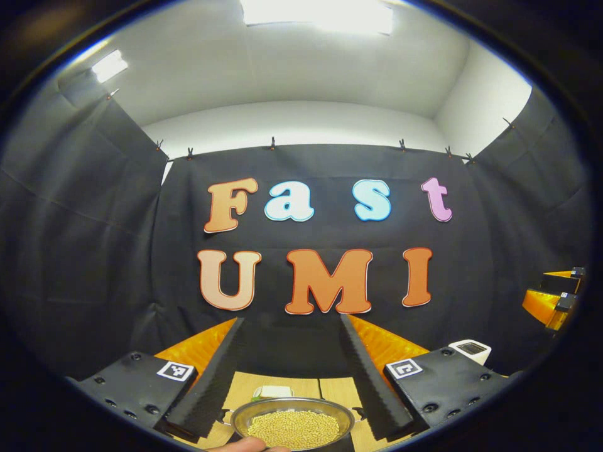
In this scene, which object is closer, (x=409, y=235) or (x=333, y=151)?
(x=409, y=235)

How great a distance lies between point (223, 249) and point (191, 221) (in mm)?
254

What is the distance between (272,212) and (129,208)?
0.707 m

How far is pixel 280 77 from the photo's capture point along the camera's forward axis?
170.0 centimetres

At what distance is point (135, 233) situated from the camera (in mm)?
709

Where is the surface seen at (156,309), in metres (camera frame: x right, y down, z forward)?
(-0.679, 0.451, 0.688)

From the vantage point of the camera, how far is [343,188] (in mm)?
888

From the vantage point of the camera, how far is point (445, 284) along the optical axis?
700 millimetres

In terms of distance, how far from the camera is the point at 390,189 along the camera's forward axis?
0.871 meters

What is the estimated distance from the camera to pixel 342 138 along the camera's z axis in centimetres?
191.6

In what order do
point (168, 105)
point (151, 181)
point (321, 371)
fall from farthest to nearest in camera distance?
point (168, 105) > point (151, 181) > point (321, 371)

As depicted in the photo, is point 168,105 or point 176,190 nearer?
point 176,190

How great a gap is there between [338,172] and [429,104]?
2349 millimetres

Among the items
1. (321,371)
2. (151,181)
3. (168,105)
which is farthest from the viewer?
(168,105)

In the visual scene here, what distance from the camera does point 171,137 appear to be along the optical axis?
6.283ft

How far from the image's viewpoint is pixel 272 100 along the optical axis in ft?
6.866

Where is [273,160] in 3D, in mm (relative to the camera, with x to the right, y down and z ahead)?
(-141, -387, 984)

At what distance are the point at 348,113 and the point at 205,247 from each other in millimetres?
2250

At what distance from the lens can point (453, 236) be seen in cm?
76.4

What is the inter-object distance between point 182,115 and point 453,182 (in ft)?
10.141

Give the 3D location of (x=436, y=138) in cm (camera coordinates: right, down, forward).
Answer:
(172.9, -124.8, 188.7)

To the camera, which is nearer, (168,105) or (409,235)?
(409,235)

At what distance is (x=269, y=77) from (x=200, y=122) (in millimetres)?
1066
